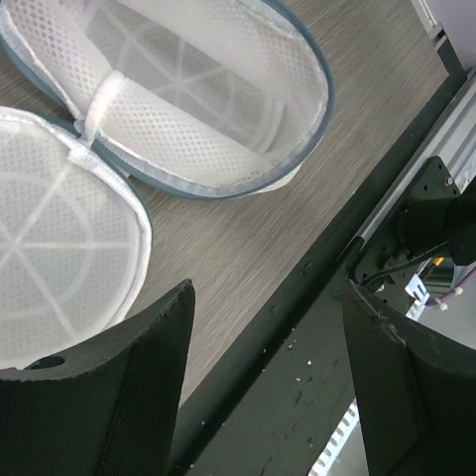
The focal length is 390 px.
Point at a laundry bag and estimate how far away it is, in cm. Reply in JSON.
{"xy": [203, 96], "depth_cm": 31.7}
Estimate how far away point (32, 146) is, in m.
0.237
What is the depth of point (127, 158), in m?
0.251
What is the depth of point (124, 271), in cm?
26.0
